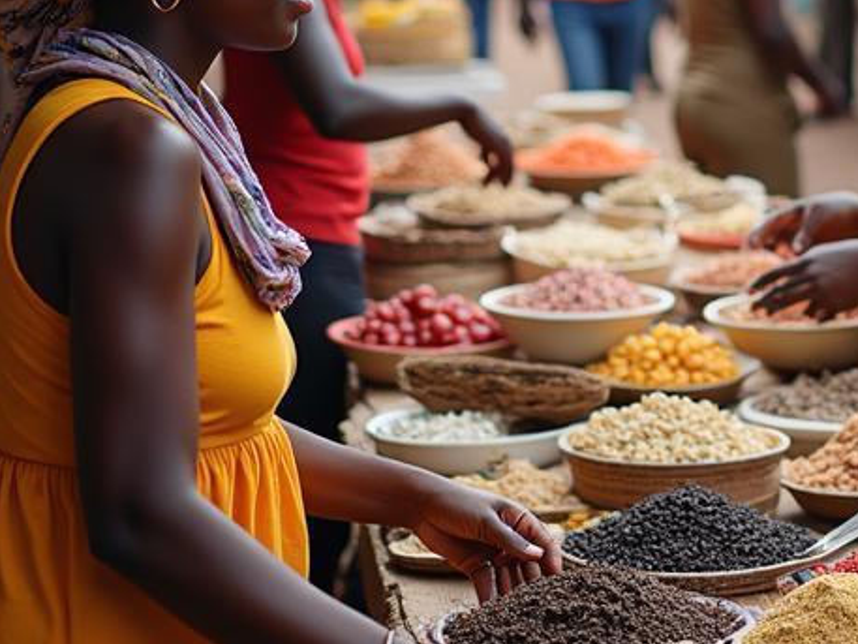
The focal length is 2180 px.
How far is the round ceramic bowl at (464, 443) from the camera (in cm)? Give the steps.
Opposite edges: (362, 430), (559, 460)
Physical size ≈ 37.6 cm
Apparent size = √((559 - 362)² + (460 - 430)²) = 199 px
Distance from the camera = focal length × physical size / apparent size = 2180 × 37.6 / 199 = 411.9 cm
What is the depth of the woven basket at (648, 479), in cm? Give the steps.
Opposite edges: (563, 459), (783, 459)
Physical size ≈ 38.0 cm
Apparent size = 783 - 563 = 220 px
Distance from the camera = focal length × physical size / apparent size = 2180 × 38.0 / 220 = 376.5 cm
